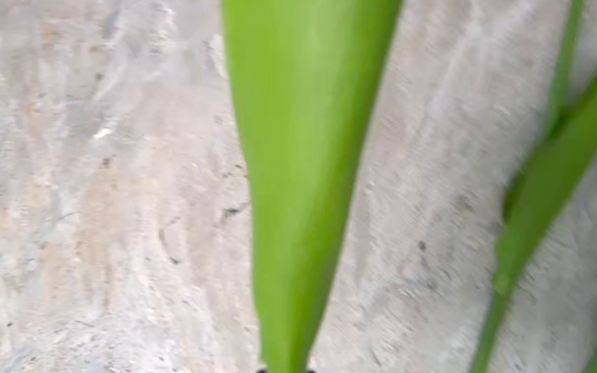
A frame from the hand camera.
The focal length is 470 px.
Now find how far point (465, 324) is from point (131, 9). Answer in millimeters.
=> 234 millimetres
How far back from the lens is point (140, 334)? Answer in millimeters.
=> 239 millimetres
Checking: how far is point (44, 326) from my camera right now? Answer in millimeters.
=> 262 millimetres
Depth to point (406, 148), please. Answer in millimeters.
=> 203 millimetres
How far from the camera would you say point (131, 9) is? Answer in millimeters.
=> 270 millimetres
Less than 97 millimetres between the lens and point (465, 324)? Return a boolean.
=> false
